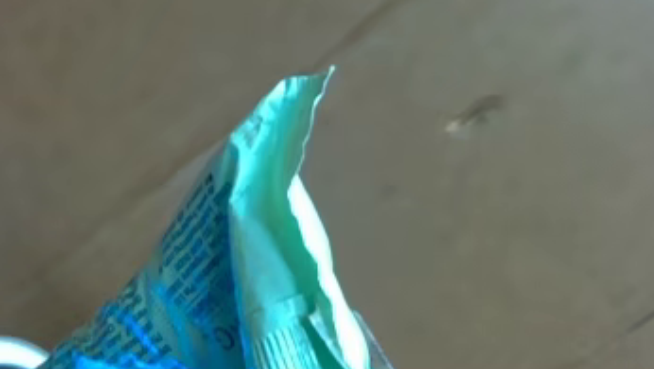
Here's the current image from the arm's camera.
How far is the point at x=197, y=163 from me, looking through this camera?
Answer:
21.4 centimeters
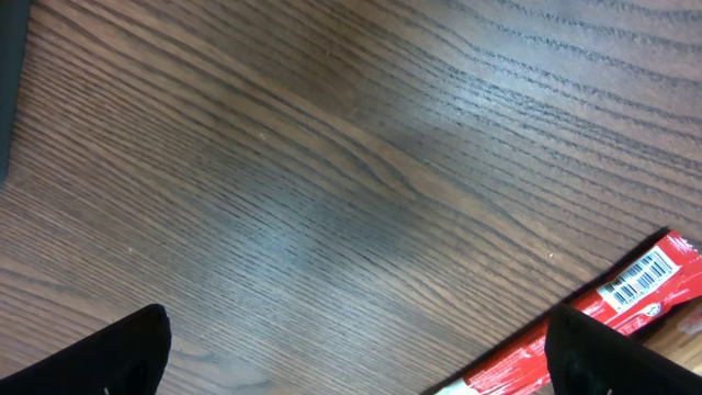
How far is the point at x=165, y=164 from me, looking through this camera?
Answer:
17.2 centimeters
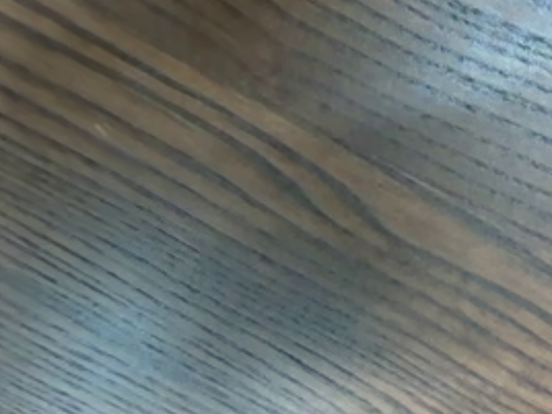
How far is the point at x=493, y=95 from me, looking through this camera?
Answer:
15.6 centimeters
